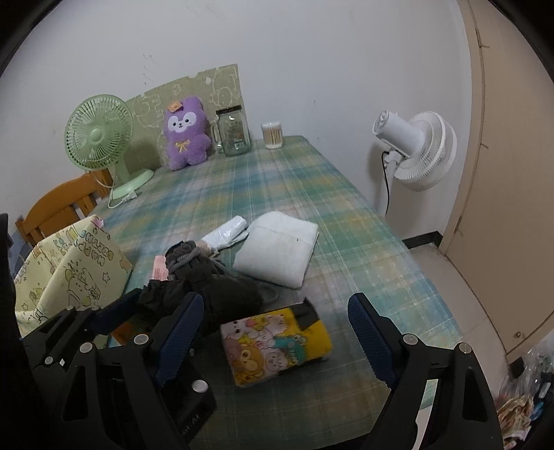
**Can you tell me which is farther away, the white cloth located at [276, 253] or the purple plush toy located at [185, 120]?**
purple plush toy

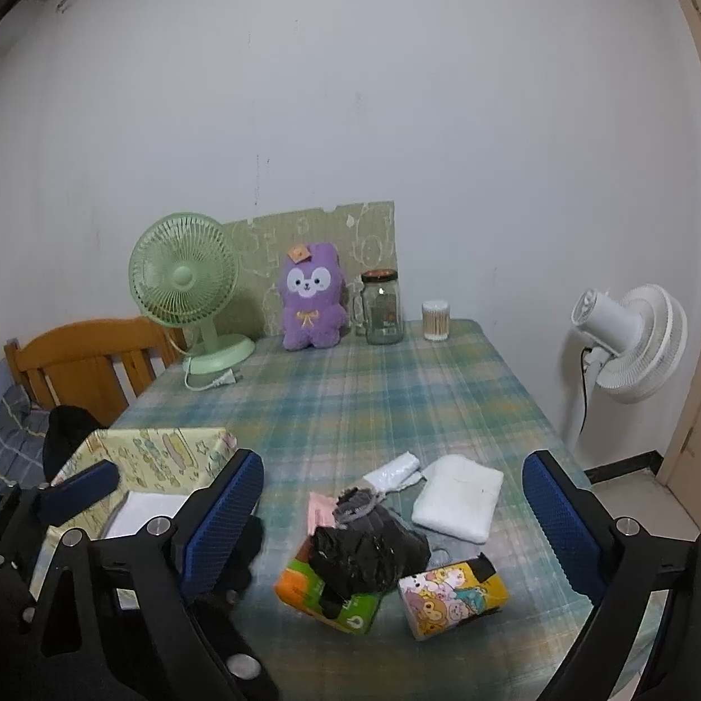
**Can you tell me which is farther away, the green fan located at [185, 265] or the purple plush toy located at [309, 285]?**
purple plush toy

